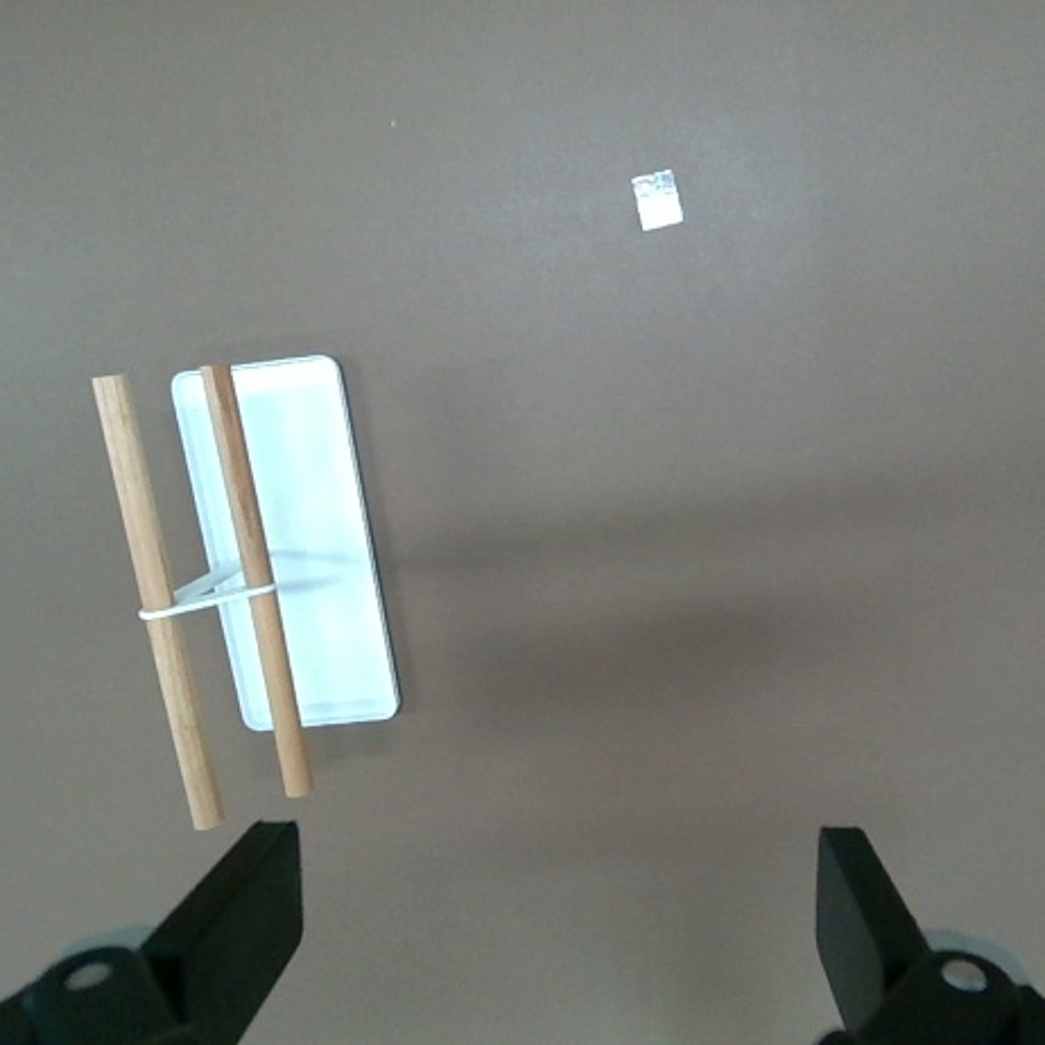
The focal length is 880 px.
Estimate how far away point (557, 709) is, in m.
0.588
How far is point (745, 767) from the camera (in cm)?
59.2
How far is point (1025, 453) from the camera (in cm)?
54.5
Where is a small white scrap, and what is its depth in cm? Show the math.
Pixel: (659, 202)
Endpoints: (651, 175), (664, 228)
Span in the image = √((664 − 651)² + (228 − 175)²) = 55 px
Real span ≈ 3.2 cm
Depth = focal length × real span ÷ span in the image = 880 × 3.2 ÷ 55 = 51.2 cm
